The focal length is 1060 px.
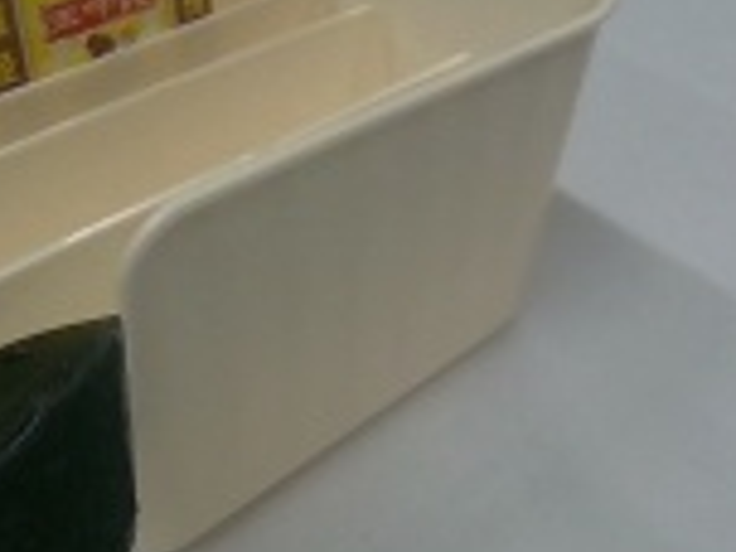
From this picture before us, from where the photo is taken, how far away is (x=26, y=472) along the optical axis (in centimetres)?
7.4

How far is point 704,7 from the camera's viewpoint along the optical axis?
16.02 inches

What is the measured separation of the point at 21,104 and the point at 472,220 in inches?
3.74

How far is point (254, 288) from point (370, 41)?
11.1cm

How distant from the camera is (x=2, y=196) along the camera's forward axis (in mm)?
212

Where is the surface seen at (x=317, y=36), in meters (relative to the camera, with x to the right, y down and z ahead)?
(-0.011, -0.056, 0.253)

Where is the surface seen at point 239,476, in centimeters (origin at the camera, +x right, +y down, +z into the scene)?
(-2.5, 4.0, 20.8)

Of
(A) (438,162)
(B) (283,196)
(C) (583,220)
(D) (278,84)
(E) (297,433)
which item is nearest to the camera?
(B) (283,196)

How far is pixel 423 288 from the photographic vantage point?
214 mm

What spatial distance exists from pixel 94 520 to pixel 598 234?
23.5 cm

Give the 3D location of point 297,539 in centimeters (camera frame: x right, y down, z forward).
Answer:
(-1.4, 5.6, 22.0)

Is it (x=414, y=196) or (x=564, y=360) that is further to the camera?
(x=564, y=360)

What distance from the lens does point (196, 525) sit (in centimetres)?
20.7

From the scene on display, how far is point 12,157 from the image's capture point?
21.0 cm

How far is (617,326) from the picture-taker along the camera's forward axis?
0.889 feet

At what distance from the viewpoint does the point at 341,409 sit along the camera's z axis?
22.0 cm

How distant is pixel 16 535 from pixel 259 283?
10.3 cm

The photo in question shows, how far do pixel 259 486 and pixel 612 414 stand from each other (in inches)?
3.47

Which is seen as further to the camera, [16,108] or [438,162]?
[16,108]

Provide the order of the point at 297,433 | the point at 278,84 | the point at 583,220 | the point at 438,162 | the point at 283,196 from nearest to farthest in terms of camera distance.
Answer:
the point at 283,196, the point at 438,162, the point at 297,433, the point at 278,84, the point at 583,220

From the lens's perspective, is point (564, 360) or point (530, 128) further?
point (564, 360)

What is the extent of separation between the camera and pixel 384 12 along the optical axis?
0.871 ft

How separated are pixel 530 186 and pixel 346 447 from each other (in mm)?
72
